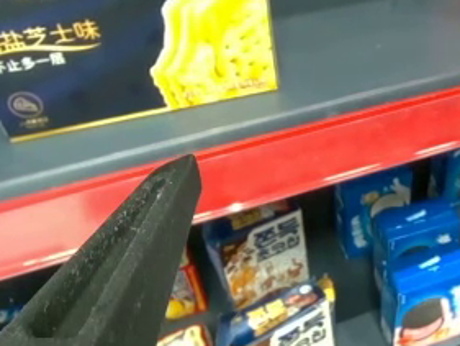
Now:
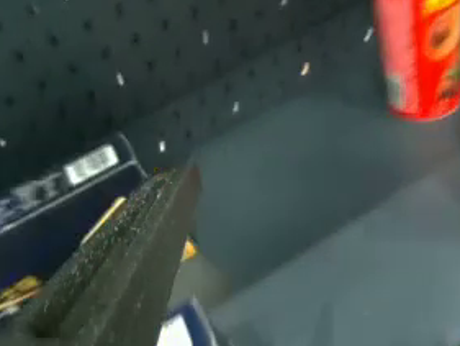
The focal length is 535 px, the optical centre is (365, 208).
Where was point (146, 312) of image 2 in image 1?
on the gripper
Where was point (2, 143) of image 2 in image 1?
out of view
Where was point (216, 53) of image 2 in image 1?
out of view
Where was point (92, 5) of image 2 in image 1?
out of view
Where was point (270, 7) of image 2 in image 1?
out of view
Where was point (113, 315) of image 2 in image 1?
on the gripper
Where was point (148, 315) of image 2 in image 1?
on the gripper
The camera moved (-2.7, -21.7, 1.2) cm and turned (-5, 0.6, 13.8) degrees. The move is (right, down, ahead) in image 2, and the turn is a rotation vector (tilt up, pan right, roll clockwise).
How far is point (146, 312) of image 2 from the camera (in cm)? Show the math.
Same point in image 1: it moves with the camera, so can't triangulate
Depth ≈ 9.7 cm
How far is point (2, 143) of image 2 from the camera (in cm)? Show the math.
Same point in image 1: out of view, so can't triangulate
Depth ≈ 37.4 cm
